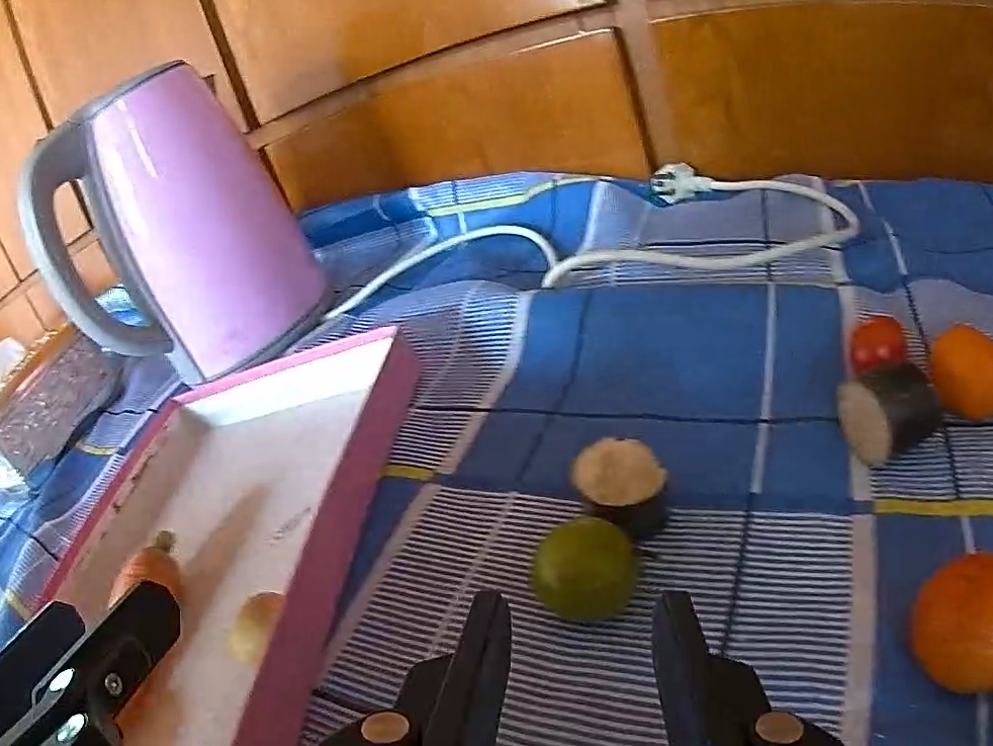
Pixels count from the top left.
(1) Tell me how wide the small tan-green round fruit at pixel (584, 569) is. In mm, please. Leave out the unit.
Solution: 32
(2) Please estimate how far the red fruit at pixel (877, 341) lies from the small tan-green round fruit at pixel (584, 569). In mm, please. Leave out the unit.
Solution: 159
